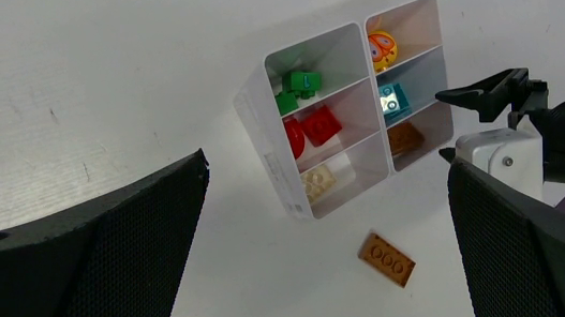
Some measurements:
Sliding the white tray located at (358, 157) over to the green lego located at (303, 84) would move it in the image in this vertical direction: up.
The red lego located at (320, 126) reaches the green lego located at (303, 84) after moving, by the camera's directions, 1.6cm left, 4.5cm up and 1.6cm back.
